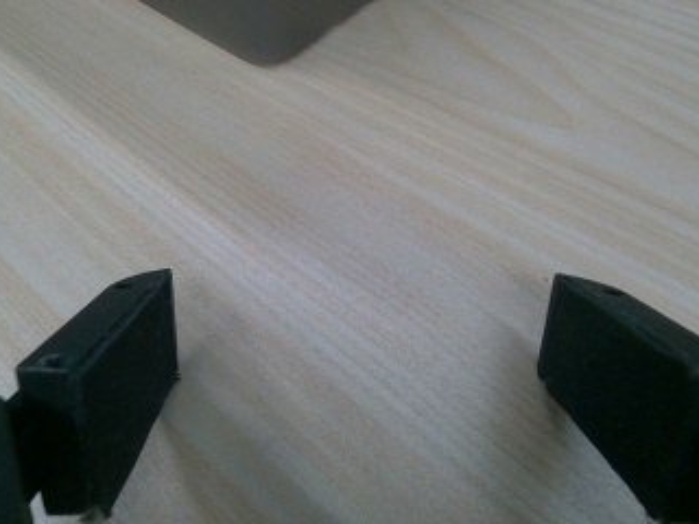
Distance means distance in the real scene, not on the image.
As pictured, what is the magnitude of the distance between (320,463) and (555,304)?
0.173ft

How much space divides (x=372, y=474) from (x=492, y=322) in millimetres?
43

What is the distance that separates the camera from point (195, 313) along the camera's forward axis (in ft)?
0.348

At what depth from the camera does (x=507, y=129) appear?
0.463ft

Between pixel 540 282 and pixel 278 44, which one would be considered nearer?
pixel 540 282

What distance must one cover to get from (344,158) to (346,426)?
0.072m

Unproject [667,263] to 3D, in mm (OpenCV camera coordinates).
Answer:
(77, 0, 121)

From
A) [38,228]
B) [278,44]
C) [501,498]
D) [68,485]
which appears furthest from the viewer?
[278,44]

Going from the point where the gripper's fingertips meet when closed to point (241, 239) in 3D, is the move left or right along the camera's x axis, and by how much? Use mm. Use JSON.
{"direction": "left", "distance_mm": 27}

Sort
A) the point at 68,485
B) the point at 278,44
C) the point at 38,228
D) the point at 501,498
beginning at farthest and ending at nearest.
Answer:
the point at 278,44, the point at 38,228, the point at 501,498, the point at 68,485

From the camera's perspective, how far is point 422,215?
4.88 inches

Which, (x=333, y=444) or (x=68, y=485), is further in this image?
(x=333, y=444)

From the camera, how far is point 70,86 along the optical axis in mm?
139

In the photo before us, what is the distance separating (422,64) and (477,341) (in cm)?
9.3

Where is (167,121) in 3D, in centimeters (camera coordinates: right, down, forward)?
(-5.3, -4.1, 13.4)

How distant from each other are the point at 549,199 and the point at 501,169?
0.049 feet

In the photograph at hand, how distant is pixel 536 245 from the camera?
0.121 metres

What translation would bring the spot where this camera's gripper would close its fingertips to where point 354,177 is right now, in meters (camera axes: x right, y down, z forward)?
(0.002, -0.029, 0.016)

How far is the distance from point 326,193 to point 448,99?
0.052m

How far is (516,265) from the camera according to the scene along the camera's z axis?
0.118 metres

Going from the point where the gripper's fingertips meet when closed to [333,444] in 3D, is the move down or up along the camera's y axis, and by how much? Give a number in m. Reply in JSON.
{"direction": "down", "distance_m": 0.030}

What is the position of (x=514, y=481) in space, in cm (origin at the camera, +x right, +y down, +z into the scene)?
(3.2, 4.2, 9.4)

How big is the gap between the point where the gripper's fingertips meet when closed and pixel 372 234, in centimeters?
1.6

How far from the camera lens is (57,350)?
0.194 feet

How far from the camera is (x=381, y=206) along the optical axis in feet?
0.408

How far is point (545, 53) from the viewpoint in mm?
159

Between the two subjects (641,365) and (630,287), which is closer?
(641,365)
